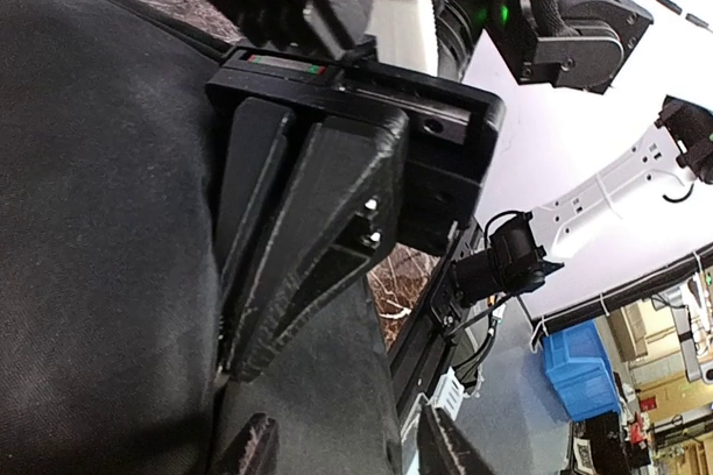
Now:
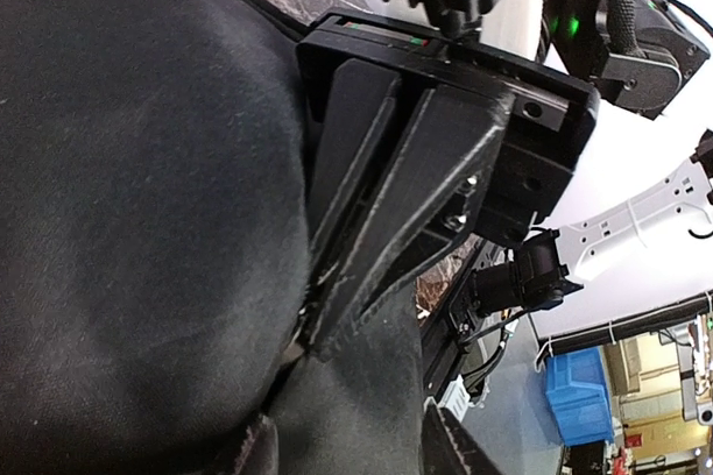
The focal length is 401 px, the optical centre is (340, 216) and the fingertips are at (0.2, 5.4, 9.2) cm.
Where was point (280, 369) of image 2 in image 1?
[216, 392]
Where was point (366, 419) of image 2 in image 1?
[313, 428]
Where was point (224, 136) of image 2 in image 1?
[140, 190]
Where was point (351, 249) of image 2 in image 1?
[252, 284]
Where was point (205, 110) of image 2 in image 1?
[122, 167]
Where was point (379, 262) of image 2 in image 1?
[279, 294]
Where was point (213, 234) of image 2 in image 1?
[137, 280]
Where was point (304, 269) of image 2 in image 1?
[218, 302]
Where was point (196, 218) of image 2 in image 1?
[122, 268]
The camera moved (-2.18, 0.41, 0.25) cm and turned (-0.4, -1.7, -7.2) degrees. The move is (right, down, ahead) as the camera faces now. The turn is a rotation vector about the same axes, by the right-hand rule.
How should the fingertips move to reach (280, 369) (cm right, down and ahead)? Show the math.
Same point in image 1: (216, 392)
Lens distortion: too large to triangulate
Estimated depth: about 9.9 cm
Right of the camera: about -1.6 cm
Down from the camera: about 4.0 cm
Offset = (right, down, depth) - fingertips = (-1.6, 4.0, 9.9) - (0.2, 5.4, 9.2) = (-1.8, -1.4, 0.7) cm
Between the fingers? maybe
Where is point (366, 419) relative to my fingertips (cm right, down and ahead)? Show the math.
Same point in image 1: (313, 428)
Lens distortion: too large to triangulate
Estimated depth: about 12.3 cm
Right of the camera: about 0.9 cm
Down from the camera: about 6.8 cm
Offset = (right, down, depth) - fingertips = (0.9, 6.8, 12.3) - (0.2, 5.4, 9.2) = (0.7, 1.4, 3.1) cm
Between the fingers? no
